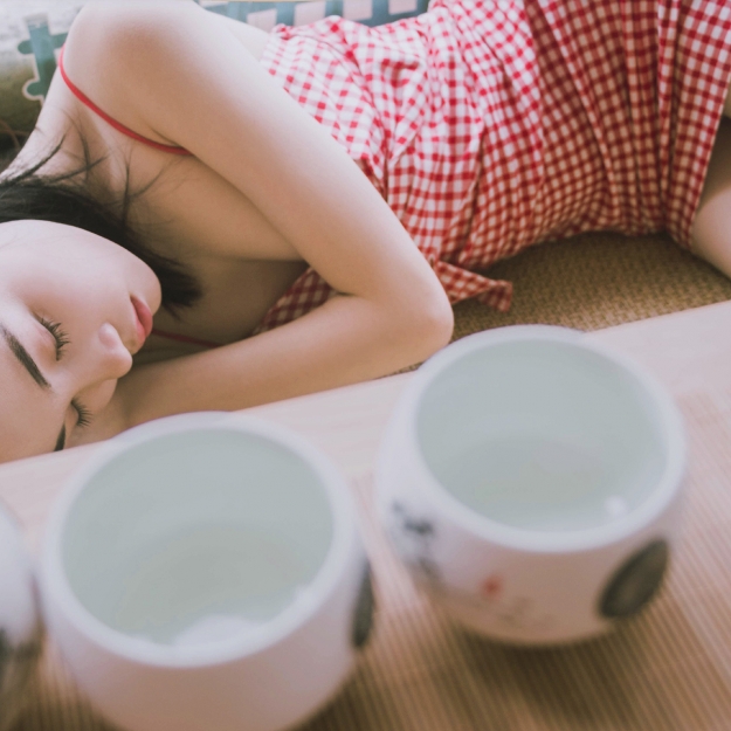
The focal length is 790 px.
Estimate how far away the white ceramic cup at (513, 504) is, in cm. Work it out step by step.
Edges: (531, 326), (531, 644)
Actual size: about 11.6 cm
Size in pixels = 644 - 326 = 318 px
Distance = focal length * actual size / size in pixels = 790 * 11.6 / 318 = 28.8 cm
